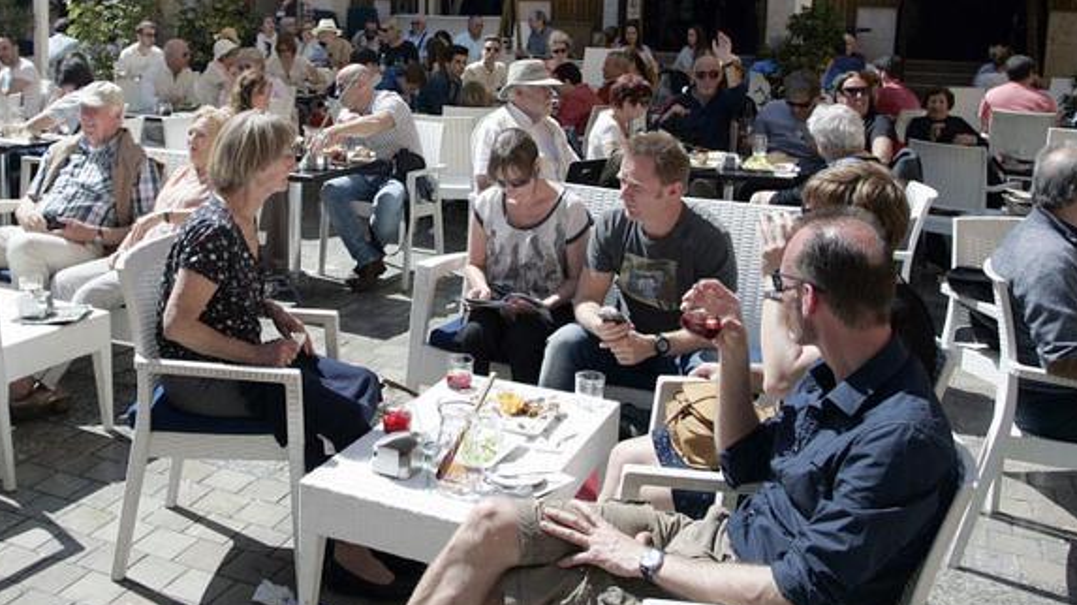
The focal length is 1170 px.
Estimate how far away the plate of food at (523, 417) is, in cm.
339.5
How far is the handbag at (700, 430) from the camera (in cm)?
325.0
